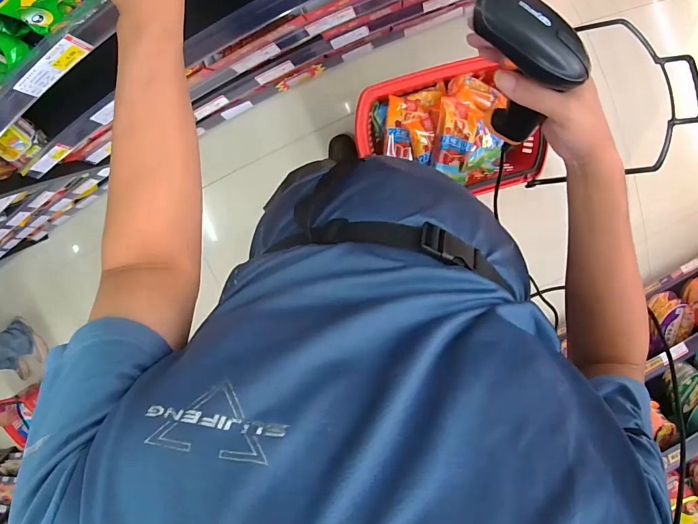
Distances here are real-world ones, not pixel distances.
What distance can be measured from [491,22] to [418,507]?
292mm

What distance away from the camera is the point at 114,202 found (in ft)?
0.964

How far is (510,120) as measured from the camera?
0.346 m

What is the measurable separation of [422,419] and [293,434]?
71mm

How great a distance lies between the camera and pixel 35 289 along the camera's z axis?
5.760 ft

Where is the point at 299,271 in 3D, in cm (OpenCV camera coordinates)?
(-3.8, 0.7, 31.7)

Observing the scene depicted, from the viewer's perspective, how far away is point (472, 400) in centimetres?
23.3

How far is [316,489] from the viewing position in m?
0.170

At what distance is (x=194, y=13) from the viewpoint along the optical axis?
53.5 cm

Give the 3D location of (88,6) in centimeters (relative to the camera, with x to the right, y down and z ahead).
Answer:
(-22.8, -23.7, 27.5)

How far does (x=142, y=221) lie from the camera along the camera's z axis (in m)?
0.293

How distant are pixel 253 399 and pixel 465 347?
0.462 feet

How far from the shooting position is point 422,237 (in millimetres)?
337

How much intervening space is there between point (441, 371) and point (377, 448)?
0.071m

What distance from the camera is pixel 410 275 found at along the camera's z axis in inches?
11.92

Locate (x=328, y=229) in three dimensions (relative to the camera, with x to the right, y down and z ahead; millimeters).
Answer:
(-18, -28, 362)
